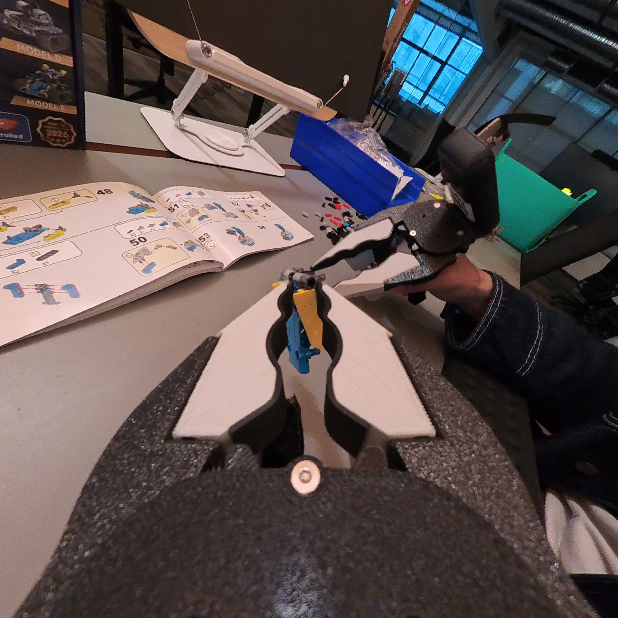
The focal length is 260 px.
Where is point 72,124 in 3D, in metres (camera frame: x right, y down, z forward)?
(-0.252, -0.197, 0.277)

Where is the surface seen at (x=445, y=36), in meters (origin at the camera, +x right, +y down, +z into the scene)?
(2.609, -5.210, 4.952)

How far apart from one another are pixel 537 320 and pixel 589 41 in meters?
6.344

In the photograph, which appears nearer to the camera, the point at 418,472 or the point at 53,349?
the point at 418,472

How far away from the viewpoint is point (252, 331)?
0.097 meters

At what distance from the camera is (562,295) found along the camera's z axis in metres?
4.135

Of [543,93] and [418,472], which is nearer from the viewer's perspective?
[418,472]

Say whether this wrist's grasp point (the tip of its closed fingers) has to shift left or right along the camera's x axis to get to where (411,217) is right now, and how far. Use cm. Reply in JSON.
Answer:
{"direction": "right", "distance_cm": 11.1}

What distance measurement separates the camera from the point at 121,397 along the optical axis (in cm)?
16.1

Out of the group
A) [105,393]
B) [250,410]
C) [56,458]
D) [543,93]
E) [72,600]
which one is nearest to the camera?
[72,600]

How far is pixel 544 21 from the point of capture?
12.807ft

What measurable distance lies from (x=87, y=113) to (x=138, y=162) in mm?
121

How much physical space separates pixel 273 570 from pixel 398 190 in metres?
0.691

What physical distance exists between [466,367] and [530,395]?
3.10 inches

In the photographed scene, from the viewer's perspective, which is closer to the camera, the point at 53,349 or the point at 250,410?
the point at 250,410

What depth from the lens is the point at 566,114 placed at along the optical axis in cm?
473.8

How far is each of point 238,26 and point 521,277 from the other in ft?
3.534

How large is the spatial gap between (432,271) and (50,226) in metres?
0.326

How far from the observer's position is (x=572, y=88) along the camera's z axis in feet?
15.158

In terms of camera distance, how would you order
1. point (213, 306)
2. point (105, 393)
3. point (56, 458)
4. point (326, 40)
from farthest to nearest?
1. point (326, 40)
2. point (213, 306)
3. point (105, 393)
4. point (56, 458)

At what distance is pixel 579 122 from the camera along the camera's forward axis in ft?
15.309

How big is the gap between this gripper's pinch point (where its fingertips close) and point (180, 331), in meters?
0.121

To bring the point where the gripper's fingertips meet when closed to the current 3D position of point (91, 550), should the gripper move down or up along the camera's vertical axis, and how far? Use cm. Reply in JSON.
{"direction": "down", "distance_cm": 5.6}

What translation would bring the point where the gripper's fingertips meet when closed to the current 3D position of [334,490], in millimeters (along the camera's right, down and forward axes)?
(5, 49, -103)

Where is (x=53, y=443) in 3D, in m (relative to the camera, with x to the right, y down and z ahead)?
(-0.133, 0.070, 0.135)

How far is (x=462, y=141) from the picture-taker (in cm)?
19.9

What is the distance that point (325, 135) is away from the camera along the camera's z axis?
1.818ft
